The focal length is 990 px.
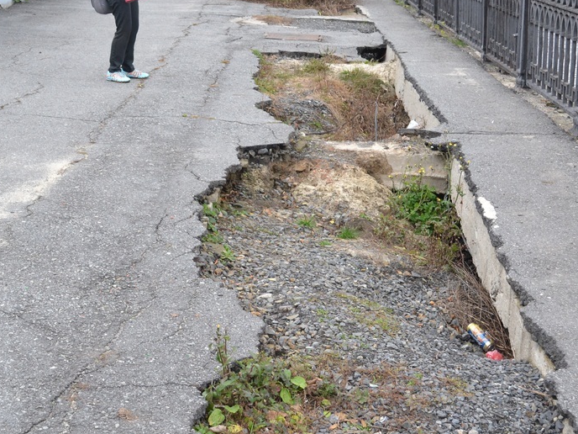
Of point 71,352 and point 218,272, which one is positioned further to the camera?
point 218,272

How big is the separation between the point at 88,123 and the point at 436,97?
3.12m

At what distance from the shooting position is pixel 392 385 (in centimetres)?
391

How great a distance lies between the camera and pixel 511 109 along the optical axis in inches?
329

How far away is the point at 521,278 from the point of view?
457 centimetres

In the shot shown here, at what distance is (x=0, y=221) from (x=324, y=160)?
2.83 m

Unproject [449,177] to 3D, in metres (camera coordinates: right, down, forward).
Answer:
(1.17, -0.28, 7.20)

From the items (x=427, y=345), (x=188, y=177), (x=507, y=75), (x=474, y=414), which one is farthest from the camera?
(x=507, y=75)

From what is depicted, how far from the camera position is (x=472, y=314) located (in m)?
5.12

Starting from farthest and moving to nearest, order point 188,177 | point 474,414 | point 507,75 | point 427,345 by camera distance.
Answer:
point 507,75 > point 188,177 > point 427,345 > point 474,414

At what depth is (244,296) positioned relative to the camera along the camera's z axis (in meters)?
4.57

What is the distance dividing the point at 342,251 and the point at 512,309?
53.1 inches

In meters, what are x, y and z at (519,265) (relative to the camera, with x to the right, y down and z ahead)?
(1.11, 0.23, 4.73)

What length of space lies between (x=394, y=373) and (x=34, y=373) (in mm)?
1426

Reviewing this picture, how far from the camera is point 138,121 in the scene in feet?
25.4

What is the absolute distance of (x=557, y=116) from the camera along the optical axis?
819cm

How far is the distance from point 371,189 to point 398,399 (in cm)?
338

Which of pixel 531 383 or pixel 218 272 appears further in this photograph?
pixel 218 272

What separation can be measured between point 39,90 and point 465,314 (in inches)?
204

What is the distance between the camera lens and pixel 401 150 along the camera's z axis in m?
7.47

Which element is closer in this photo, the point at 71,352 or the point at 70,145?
the point at 71,352

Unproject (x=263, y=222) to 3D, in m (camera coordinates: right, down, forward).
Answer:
(-0.16, 0.03, 6.02)

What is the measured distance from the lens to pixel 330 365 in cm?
403
